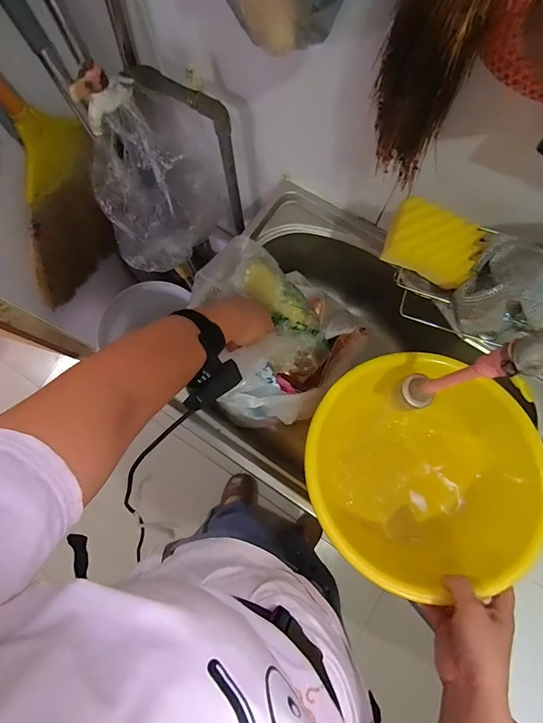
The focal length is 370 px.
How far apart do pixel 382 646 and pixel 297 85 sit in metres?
1.426

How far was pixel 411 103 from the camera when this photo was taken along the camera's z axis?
1.031 feet

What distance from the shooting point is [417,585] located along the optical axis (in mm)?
476

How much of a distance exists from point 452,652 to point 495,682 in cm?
3.6

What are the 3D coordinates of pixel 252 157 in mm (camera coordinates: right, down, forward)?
(-33, -356, 649)

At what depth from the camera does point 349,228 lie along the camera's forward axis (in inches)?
24.14

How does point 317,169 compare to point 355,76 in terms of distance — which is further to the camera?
point 317,169

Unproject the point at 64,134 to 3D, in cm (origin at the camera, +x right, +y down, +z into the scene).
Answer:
(-34.8, -38.1, 62.8)

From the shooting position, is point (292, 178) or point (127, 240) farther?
point (127, 240)

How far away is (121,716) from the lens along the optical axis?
0.164 m

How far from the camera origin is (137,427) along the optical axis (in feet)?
1.051

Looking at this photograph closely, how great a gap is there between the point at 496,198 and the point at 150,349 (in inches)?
16.76

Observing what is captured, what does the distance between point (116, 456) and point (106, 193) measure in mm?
545

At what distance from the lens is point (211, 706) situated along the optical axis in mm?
189

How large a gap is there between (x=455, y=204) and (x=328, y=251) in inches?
11.69

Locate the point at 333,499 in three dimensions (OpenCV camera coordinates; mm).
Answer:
(87, 193, 523)

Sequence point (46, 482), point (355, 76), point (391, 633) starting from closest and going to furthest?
point (46, 482)
point (355, 76)
point (391, 633)

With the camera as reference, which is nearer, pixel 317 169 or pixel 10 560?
pixel 10 560

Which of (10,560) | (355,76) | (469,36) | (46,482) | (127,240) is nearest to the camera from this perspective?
(10,560)

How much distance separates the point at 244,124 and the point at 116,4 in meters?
0.206

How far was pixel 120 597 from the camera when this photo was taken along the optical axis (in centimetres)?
20.3

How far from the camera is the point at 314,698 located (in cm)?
28.6

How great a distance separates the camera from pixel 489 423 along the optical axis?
0.494 meters
